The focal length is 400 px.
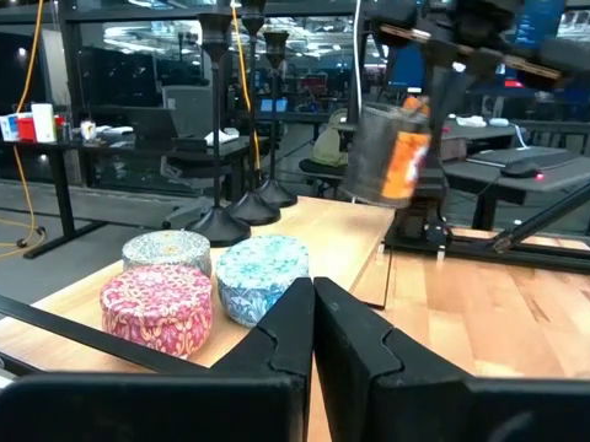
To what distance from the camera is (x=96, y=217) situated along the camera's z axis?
3203 millimetres

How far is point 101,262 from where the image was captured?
2.45 meters

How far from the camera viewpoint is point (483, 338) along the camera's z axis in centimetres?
51.5

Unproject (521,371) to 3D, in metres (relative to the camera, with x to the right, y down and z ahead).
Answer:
(0.254, 0.170, 0.457)

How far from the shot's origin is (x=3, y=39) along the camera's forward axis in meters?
3.47

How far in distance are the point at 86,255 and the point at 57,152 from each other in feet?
2.24

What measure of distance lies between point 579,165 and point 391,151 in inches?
46.87

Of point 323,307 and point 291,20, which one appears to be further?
point 291,20

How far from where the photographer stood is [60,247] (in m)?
2.62

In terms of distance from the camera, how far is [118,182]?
3.70m

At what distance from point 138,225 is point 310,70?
195.9cm

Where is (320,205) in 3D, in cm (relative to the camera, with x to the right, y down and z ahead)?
(3.2, -2.0, 52.8)

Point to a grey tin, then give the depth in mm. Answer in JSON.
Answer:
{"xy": [167, 251], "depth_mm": 271}

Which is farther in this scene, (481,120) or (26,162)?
(26,162)

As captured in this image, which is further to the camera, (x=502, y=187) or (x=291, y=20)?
(x=291, y=20)

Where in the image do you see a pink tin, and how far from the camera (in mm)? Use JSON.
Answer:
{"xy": [157, 306], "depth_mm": 206}

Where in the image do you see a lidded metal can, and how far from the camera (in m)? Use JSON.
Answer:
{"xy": [390, 150], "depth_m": 0.416}

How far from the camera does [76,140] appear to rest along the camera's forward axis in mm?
2232

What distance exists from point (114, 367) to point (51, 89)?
13.672 ft

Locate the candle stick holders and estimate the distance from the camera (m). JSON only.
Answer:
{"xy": [223, 220], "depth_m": 0.396}

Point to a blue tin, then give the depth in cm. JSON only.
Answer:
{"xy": [262, 276], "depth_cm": 24.3}

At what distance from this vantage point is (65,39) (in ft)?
11.28
